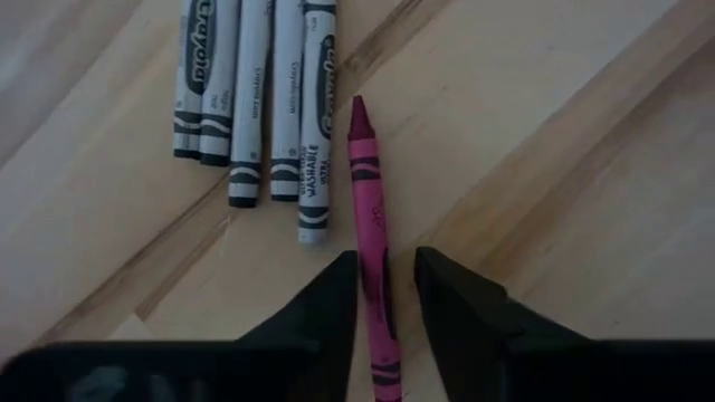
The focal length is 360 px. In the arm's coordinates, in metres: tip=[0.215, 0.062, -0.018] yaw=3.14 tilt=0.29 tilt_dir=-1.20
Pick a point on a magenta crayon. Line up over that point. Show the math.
Magenta crayon: at (366, 191)
Spot straight below the gripper: (393, 267)
Error right in the picture: about -0.007 m
Error up in the picture: about 0.023 m
Picture right, in the arm's axes = (cos(yaw), sin(yaw)) = (cos(3.14), sin(3.14)) = (-1.000, 0.002)
Picture up, in the arm's axes = (-sin(yaw), cos(yaw)) = (-0.002, -1.000)
Move = error right * picture right + error up * picture up = -0.007 * (-1.000, 0.002) + 0.023 * (-0.002, -1.000) = (0.007, -0.023) m
Goal = tip + move = (0.215, 0.062) + (0.007, -0.023) = (0.222, 0.039) m
Length of the move = sqrt(0.007^2 + (-0.023)^2) = 0.024 m
Lined up to begin with (within 0.02 m)? 0.024 >= 0.02, so no
